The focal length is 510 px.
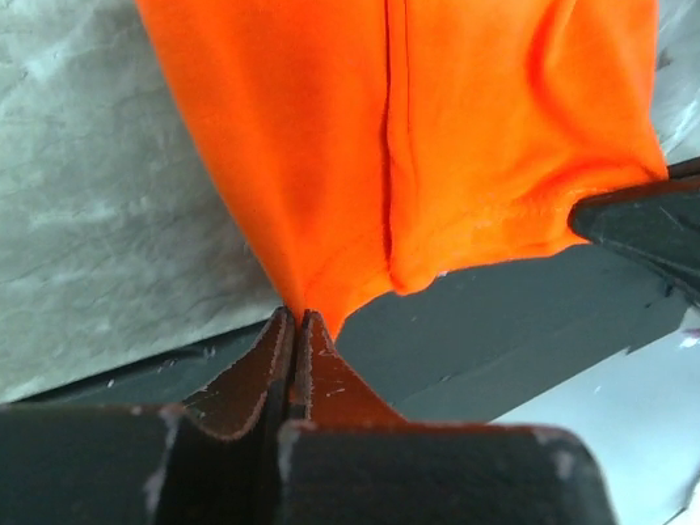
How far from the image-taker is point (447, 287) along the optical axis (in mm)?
231

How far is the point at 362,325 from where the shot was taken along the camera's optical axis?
212 millimetres

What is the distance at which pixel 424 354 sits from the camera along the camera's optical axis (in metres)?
0.24

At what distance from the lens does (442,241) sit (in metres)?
0.19

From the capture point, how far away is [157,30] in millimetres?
121

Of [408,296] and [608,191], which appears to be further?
[408,296]

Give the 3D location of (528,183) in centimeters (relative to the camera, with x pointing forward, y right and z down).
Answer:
(19.2, 6.6, -2.9)

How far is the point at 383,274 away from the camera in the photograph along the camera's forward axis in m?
0.19

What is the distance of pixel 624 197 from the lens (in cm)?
17.6

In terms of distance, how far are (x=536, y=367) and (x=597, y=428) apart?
15.2 centimetres

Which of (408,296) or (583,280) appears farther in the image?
(583,280)

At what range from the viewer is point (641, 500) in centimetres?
60.2

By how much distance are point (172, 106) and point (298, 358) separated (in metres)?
0.08

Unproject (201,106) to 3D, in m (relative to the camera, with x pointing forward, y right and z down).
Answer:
(0.134, -0.040, -0.041)

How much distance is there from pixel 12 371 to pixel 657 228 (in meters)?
0.21

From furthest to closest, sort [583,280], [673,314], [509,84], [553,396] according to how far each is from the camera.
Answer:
1. [673,314]
2. [553,396]
3. [583,280]
4. [509,84]

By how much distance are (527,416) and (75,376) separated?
274 millimetres

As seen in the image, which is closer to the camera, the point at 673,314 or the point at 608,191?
the point at 608,191

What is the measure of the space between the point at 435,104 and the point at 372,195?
0.118 feet

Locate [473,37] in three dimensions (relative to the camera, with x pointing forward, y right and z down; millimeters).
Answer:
(164, 39, -72)

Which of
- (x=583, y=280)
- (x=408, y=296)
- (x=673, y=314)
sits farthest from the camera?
(x=673, y=314)

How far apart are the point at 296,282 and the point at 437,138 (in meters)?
0.07

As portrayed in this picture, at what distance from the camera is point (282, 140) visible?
15.1 cm
